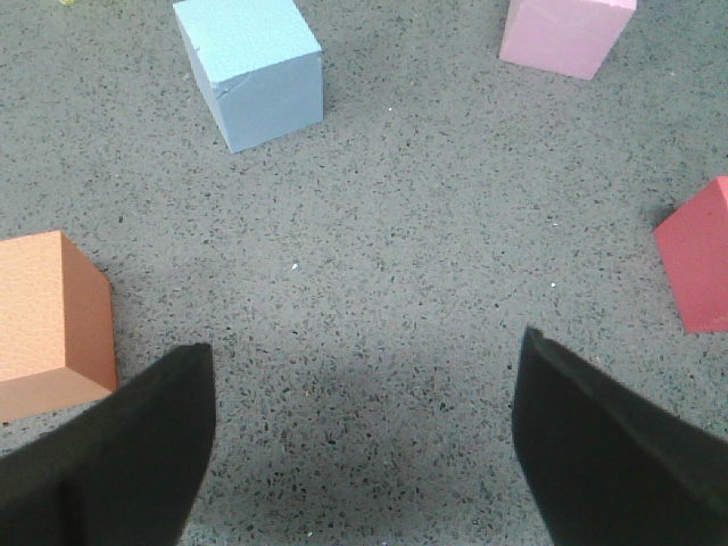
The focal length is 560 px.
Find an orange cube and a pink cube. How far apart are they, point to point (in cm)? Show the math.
Orange cube: at (57, 327), depth: about 22.0 cm
Pink cube: at (564, 36), depth: about 34.6 cm
Offset in the image plane: about 29.2 cm
Depth offset = 34.6 - 22.0 = 12.6 cm
Straight-line distance = sqrt(offset in the image plane^2 + depth offset^2) = sqrt(29.2^2 + 12.6^2) = 31.8 cm
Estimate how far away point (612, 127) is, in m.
0.36
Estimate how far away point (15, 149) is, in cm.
32.3
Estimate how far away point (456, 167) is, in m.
0.34
